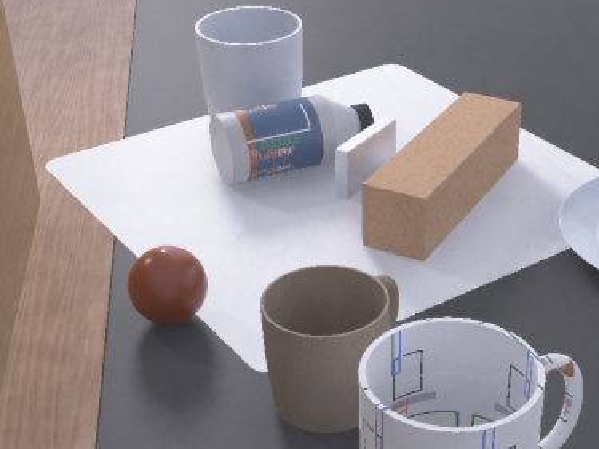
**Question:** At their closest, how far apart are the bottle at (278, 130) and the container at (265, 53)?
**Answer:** 2.7 centimetres

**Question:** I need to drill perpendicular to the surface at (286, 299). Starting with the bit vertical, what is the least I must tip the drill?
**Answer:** 89 degrees

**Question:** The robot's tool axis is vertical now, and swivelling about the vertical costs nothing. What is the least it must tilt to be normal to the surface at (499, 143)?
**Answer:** 90 degrees

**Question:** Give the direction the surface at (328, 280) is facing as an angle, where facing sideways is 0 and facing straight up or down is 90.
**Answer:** 0 degrees

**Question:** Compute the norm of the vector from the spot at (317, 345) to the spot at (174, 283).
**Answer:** 15.5 centimetres

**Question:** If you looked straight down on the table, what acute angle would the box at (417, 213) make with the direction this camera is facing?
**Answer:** 32 degrees

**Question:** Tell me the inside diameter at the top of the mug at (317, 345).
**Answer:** 7.7 centimetres

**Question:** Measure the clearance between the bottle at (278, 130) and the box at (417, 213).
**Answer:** 6.4 centimetres

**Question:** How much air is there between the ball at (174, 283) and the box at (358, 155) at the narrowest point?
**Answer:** 18.6 centimetres

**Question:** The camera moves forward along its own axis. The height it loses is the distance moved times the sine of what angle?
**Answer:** 30 degrees

